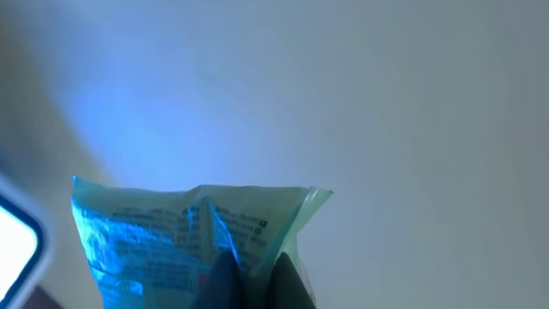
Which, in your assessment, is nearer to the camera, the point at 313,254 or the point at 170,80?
the point at 170,80

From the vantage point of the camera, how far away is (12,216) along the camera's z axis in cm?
18.9

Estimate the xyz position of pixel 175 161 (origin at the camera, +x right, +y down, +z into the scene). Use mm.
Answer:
(-58, 4, 219)

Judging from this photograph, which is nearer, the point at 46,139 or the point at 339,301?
the point at 46,139

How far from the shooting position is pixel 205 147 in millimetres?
212

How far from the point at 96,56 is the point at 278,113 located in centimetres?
9.8

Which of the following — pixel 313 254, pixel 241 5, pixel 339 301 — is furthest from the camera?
pixel 339 301

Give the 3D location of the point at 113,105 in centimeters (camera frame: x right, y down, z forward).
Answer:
(-8.8, -2.7, 20.0)

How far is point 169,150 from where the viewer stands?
21.5cm

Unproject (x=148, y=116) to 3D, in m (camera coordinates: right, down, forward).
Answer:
(-0.069, -0.020, 0.203)

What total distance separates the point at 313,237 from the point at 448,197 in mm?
82

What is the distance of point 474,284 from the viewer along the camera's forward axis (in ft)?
0.859

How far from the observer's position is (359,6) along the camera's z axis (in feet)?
0.557

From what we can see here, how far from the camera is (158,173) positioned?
22.3cm

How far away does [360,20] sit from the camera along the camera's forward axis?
173 millimetres

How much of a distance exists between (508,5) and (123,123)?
196mm

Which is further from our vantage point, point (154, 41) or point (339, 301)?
point (339, 301)

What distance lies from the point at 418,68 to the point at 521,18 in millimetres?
47

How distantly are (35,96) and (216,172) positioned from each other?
0.355 ft

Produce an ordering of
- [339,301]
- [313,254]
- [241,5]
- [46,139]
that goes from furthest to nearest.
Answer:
[339,301]
[313,254]
[46,139]
[241,5]

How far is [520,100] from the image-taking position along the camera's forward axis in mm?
191

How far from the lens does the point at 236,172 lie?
22.0 centimetres
